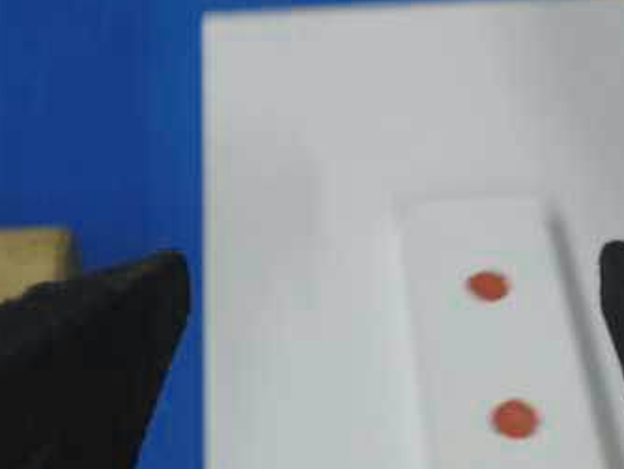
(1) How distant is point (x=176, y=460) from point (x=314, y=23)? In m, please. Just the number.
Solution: 0.243
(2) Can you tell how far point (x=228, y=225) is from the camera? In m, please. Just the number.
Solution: 0.507
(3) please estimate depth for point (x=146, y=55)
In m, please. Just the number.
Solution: 0.581
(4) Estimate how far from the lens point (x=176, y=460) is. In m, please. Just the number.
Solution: 0.438
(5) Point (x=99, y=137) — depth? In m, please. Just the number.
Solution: 0.546
